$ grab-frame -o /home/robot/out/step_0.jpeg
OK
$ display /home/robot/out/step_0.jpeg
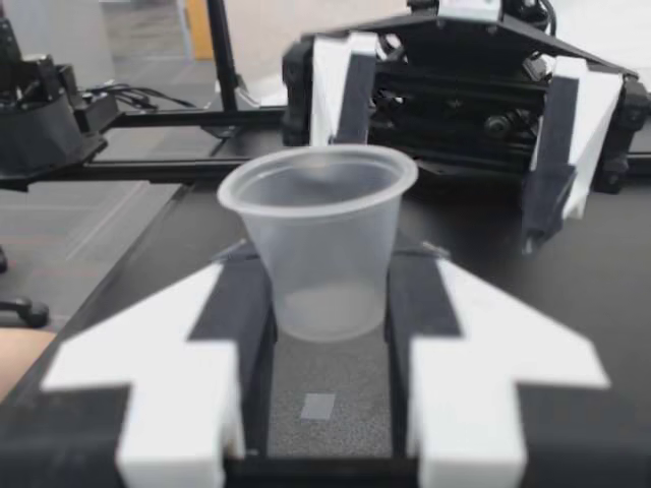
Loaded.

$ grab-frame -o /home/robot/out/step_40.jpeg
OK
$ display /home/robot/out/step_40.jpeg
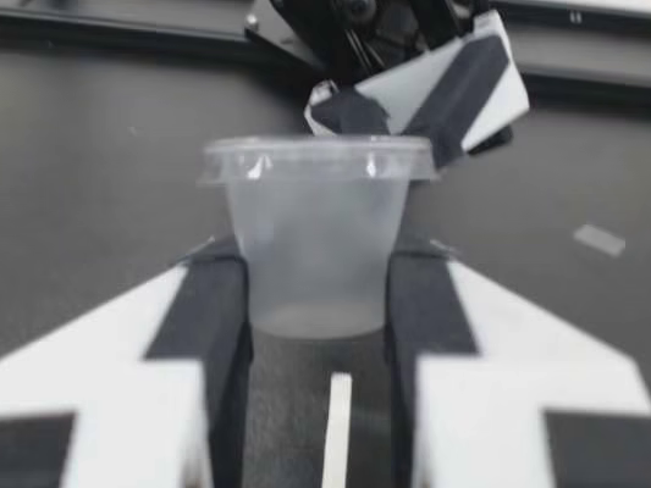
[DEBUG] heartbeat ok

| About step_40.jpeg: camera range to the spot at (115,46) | 25.2 inches. |
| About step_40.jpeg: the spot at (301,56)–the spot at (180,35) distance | 4.5 inches. |
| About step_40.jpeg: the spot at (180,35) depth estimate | 24.9 inches. |
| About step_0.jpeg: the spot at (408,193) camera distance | 25.3 inches. |
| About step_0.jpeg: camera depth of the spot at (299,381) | 16.2 inches. |
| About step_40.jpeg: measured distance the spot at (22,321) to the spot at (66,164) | 5.9 inches. |
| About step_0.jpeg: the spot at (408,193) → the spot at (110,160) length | 14.5 inches. |
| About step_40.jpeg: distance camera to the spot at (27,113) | 21.0 inches. |
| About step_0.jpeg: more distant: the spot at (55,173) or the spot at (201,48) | The spot at (201,48). |
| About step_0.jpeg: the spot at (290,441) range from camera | 14.6 inches. |
